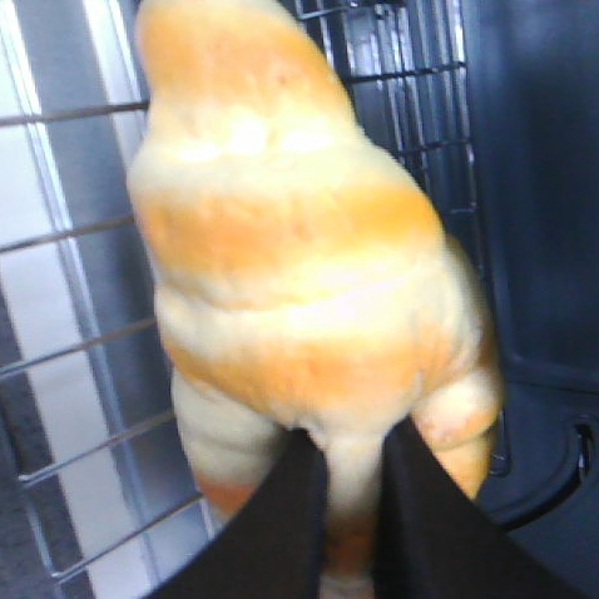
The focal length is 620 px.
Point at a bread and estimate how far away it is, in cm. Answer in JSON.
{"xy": [322, 310], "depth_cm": 9.4}
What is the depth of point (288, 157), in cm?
9.7
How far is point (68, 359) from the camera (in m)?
0.19
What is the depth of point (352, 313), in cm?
9.5
